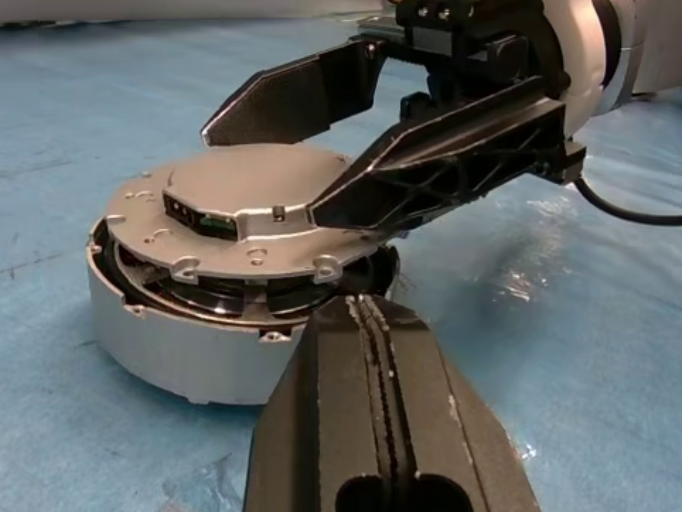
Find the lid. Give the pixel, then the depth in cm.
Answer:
(261, 198), 15.2 cm

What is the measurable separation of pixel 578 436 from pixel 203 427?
0.110 meters

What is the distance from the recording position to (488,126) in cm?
15.1

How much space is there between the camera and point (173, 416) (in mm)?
150

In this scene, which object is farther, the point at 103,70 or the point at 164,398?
the point at 103,70

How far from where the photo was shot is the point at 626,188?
0.373m

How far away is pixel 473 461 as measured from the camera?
6.3 cm

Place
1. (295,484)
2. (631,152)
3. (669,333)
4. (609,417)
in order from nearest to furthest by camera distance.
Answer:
(295,484)
(609,417)
(669,333)
(631,152)

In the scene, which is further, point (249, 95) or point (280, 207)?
point (249, 95)

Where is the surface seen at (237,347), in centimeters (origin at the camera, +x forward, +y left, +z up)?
(13.6, 2.6, -2.3)

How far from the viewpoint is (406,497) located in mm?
61

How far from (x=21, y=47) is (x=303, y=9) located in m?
0.519

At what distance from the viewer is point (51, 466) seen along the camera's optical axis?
12.9 centimetres

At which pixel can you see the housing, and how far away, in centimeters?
(162,347), 13.8 centimeters

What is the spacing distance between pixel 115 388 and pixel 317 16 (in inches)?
35.85

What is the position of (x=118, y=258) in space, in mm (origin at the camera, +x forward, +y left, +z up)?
(146, 60, -1)

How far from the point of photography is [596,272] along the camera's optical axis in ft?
0.854

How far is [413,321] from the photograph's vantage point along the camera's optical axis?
0.084 m

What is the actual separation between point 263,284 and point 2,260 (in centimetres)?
12.4
